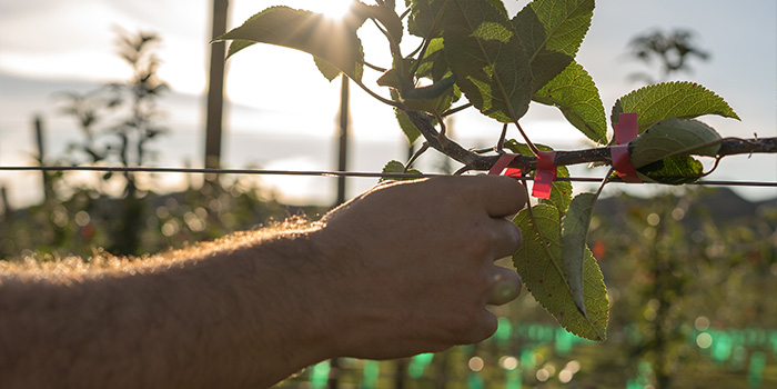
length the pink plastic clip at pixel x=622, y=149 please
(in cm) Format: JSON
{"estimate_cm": 3.3}
